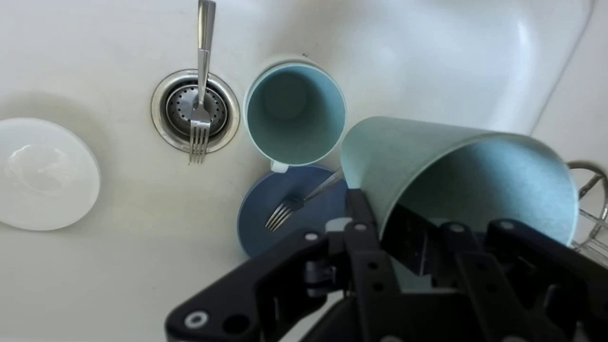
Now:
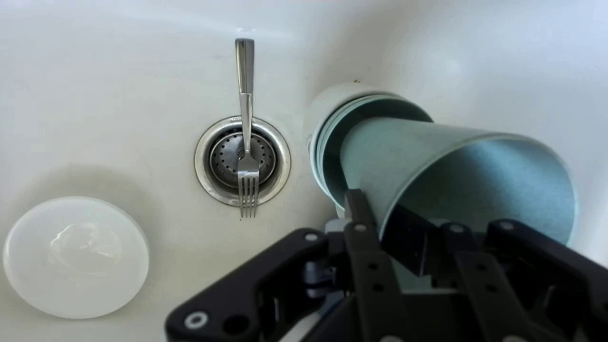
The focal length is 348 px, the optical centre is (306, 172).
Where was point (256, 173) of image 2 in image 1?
[208, 124]
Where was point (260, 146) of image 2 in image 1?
[214, 101]
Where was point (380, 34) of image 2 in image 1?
[329, 16]
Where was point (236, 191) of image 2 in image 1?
[188, 138]
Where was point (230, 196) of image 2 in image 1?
[182, 142]
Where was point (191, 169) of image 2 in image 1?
[147, 112]
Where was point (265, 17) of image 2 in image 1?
out of view
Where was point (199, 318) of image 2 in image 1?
on the gripper
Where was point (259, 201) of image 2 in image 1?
[208, 150]
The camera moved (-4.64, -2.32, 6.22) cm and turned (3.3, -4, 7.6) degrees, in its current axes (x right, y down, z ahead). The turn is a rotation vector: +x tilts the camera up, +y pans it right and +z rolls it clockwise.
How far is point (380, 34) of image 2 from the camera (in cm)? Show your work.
In image 1: (329, 16)
Lens distortion: small
With the camera's turn undone = (329, 16) rotated by (-3.3, 4, -7.6) degrees = (333, 36)
Shift in x = 333 - 380 = -47 px
Pixels from centre = 333 - 306 = 27 px
Depth = (focal length × move right - pixels from centre × move ahead) / shift = (348 × (-4.64) - 27 × 6.22) / (-47) = (-1614.72 - 167.94) / (-47) = -1782.66 / (-47) = 37.9 cm
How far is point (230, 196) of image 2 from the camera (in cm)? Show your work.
In image 1: (182, 142)
Lens distortion: small
With the camera's turn undone = (182, 142) rotated by (-3.3, 4, -7.6) degrees = (207, 177)
Shift in x = 207 - 230 = -23 px
Pixels from centre = 207 - 306 = -99 px
Depth = (focal length × move right - pixels from centre × move ahead) / shift = (348 × (-4.64) - (-99) × 6.22) / (-23) = (-1614.72 - (-615.78)) / (-23) = -998.94 / (-23) = 43.4 cm
